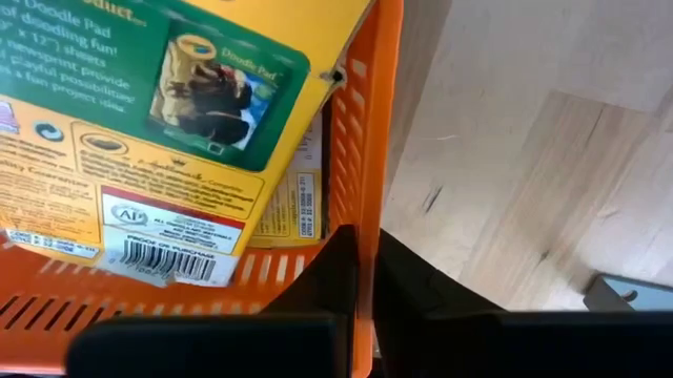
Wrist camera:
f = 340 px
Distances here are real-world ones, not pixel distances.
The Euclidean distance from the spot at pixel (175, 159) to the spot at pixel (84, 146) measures 24 mm.
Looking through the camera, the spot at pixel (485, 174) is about 136 mm away.
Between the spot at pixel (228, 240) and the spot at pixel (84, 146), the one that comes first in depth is the spot at pixel (84, 146).
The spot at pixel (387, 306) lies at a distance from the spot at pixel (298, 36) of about 64 mm.
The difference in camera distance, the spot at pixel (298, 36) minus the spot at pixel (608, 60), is -40 mm.
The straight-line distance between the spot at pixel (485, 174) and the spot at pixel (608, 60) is 55 mm.
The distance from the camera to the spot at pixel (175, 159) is 96 mm.
